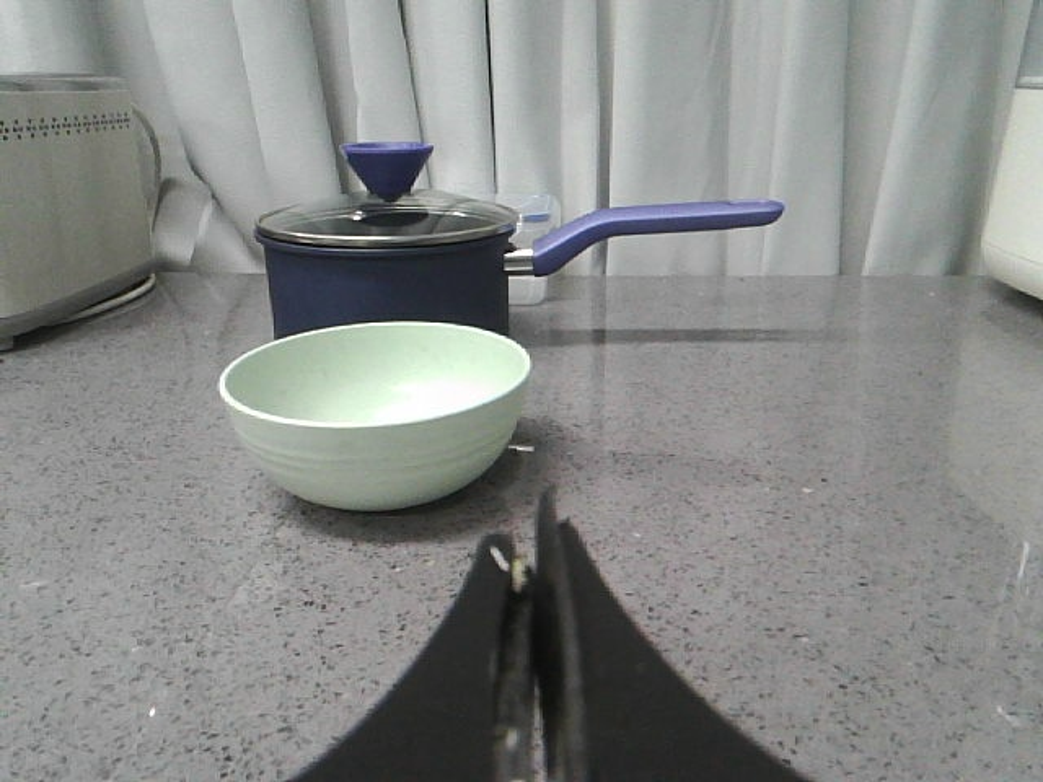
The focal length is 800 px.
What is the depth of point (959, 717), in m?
0.227
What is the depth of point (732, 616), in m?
0.272
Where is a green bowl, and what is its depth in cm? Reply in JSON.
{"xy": [367, 440], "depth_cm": 30.2}
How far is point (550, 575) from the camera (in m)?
0.098
